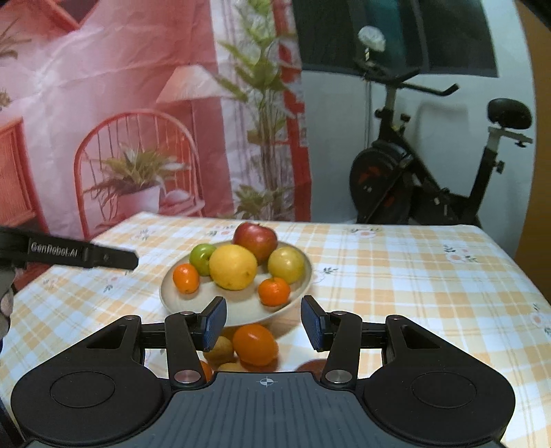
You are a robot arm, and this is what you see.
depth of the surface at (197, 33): 0.629 metres.
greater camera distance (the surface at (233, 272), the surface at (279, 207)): The surface at (279, 207).
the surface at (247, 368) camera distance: 0.217 metres.
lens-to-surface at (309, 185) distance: 1.109 metres.
